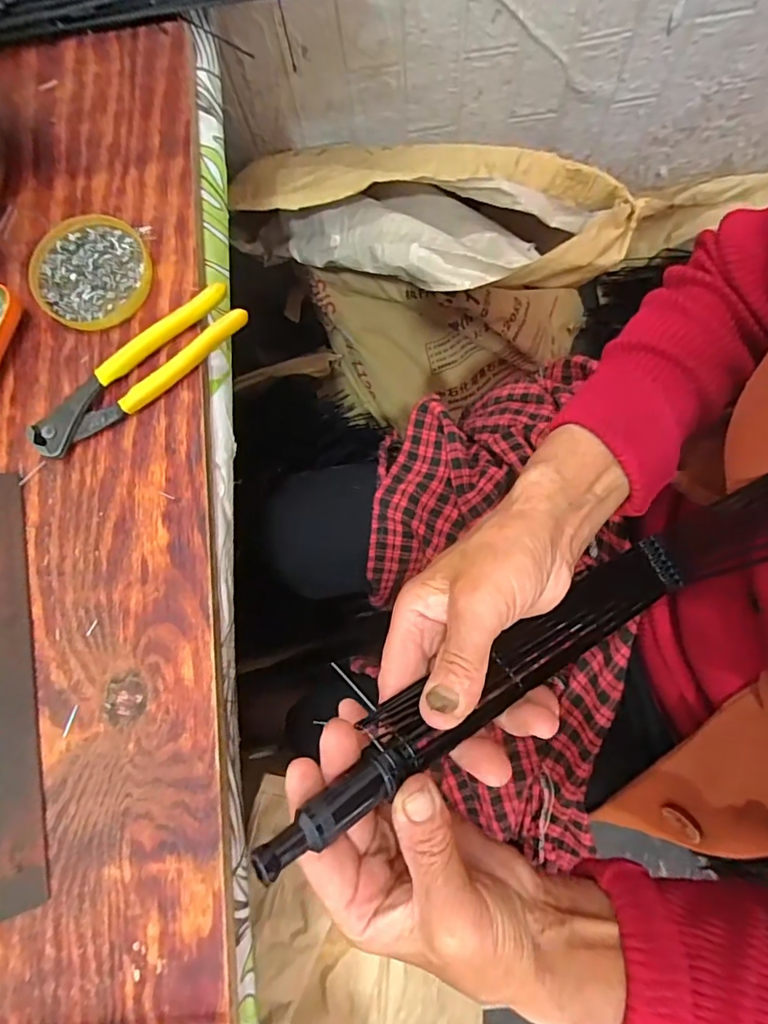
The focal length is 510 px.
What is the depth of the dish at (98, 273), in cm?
36.7
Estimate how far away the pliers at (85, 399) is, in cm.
34.9
